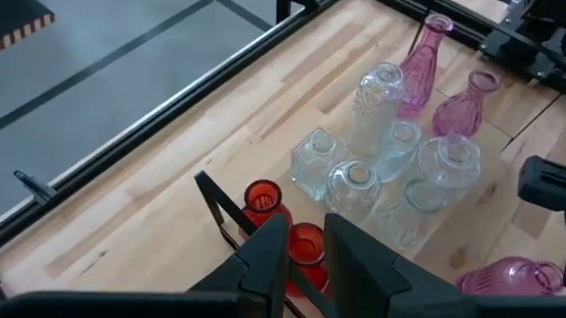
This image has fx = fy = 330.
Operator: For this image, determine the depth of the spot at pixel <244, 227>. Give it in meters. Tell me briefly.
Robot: From where the picture was taken, the spot at pixel <244, 227> is about 0.282 meters away.
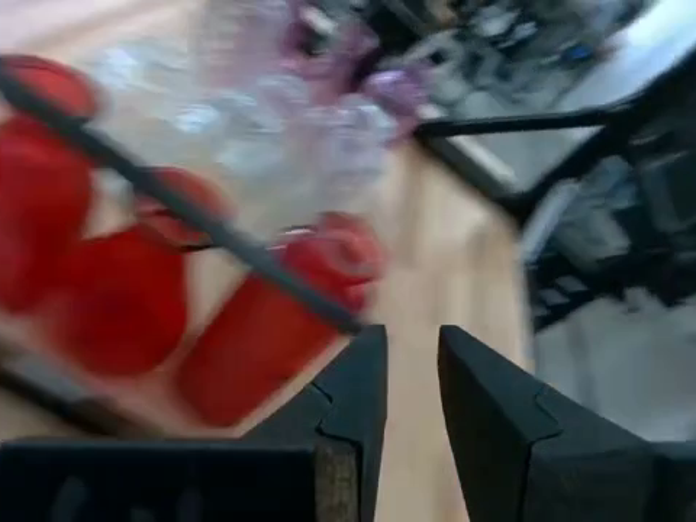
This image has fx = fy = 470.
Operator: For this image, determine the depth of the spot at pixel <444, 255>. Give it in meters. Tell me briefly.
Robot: From where the picture was taken, the spot at pixel <444, 255> is about 0.575 meters away.
